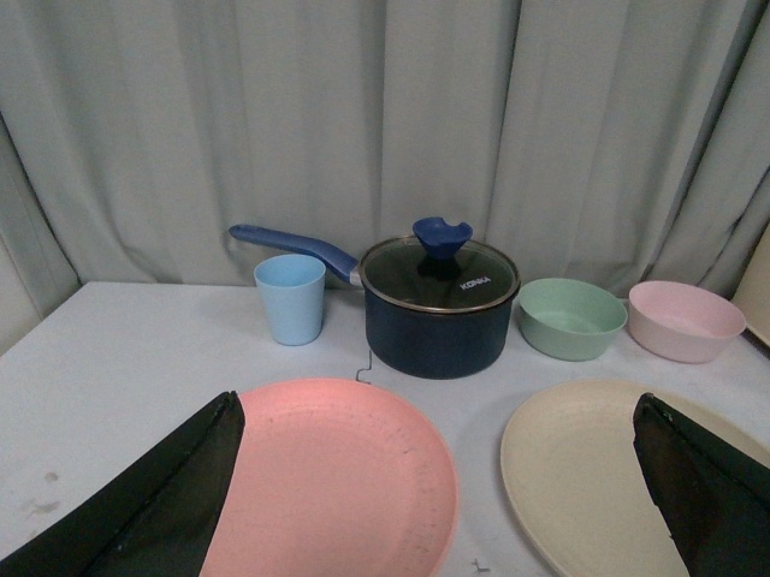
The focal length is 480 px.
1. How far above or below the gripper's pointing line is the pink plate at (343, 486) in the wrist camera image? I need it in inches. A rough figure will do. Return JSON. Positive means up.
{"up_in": -10}
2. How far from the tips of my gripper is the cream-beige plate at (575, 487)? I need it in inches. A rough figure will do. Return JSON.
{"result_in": 13}
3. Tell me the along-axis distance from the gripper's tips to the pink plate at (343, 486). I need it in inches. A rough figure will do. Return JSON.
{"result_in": 7}
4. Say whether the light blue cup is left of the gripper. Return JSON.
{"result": true}
